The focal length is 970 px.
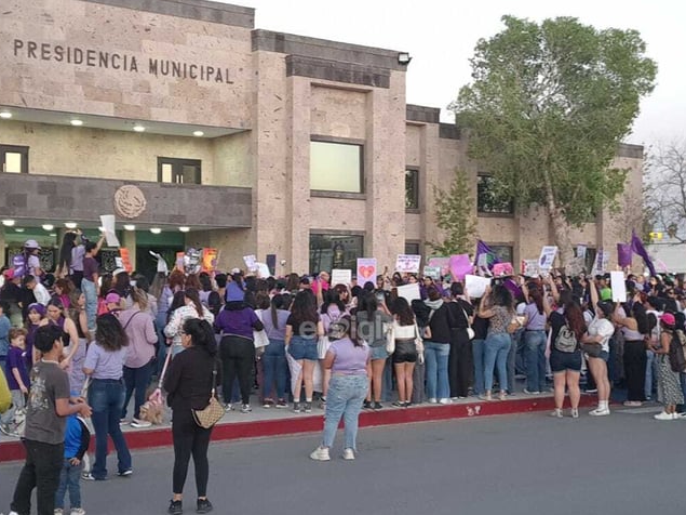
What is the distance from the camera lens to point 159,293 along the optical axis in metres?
17.7

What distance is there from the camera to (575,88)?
37047 mm

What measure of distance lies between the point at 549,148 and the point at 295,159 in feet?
37.0

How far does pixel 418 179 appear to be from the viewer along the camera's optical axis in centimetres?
3634

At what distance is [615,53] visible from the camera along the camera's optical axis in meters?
36.9

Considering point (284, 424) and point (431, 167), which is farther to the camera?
point (431, 167)

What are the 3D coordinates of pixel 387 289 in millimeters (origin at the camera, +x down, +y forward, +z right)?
(598, 18297, 827)

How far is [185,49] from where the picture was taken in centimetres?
2809

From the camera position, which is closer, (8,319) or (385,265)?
(8,319)

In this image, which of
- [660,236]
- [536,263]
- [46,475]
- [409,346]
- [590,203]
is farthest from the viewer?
[660,236]

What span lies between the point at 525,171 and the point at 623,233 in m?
8.62

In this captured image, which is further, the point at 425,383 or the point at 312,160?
the point at 312,160

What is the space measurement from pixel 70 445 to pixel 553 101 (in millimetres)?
31946

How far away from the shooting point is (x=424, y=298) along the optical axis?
18.2m

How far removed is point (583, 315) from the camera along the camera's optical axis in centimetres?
1612

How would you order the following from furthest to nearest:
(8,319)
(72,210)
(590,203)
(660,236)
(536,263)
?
(660,236) > (590,203) > (72,210) > (536,263) > (8,319)

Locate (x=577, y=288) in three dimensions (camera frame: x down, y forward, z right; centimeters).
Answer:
(60, 1928, 458)

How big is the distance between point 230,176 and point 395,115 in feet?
20.0

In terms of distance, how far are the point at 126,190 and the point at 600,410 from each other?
52.7 ft

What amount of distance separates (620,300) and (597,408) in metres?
2.01

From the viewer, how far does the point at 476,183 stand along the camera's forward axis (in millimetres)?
38183

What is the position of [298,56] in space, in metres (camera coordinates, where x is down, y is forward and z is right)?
(-6.16, 29.84, -1.36)

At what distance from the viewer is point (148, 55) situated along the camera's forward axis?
2744 centimetres
